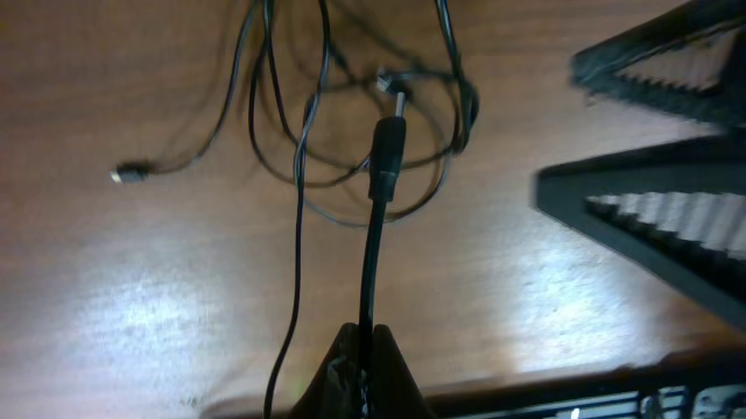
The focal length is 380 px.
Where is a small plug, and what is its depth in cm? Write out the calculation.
Pixel: (131, 172)
Endpoints: (110, 174), (150, 170)
Size in the image = √((150 - 110)² + (174 - 170)²) = 40 px
Real size ≈ 3.1 cm
Distance from the camera = focal length · real size / size in the image = 380 · 3.1 / 40 = 29.4 cm
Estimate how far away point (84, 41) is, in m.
0.251
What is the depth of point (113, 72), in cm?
25.9
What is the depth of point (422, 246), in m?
0.320
